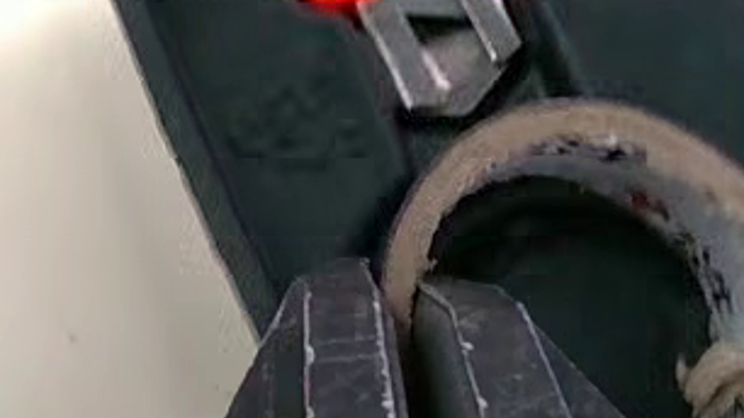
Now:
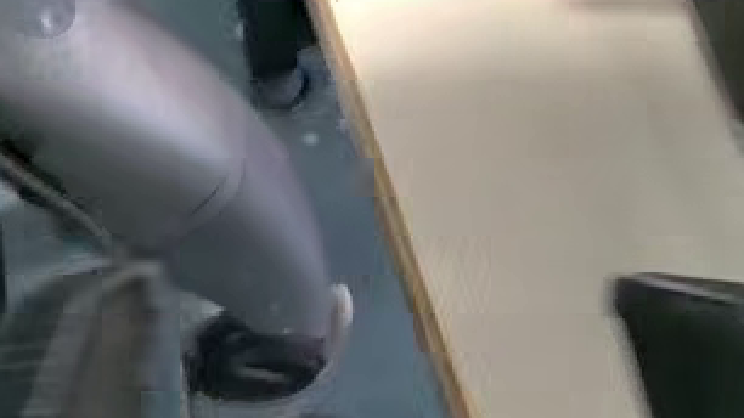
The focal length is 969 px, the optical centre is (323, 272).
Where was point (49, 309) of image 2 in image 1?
on the gripper
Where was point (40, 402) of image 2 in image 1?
on the gripper
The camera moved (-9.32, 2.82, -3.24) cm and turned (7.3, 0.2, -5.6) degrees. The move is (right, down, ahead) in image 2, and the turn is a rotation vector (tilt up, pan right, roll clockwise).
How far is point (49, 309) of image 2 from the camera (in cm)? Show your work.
In image 1: it moves with the camera, so can't triangulate
Depth ~ 8.5 cm
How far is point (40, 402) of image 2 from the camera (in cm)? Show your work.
In image 1: it moves with the camera, so can't triangulate
Depth ~ 7.1 cm
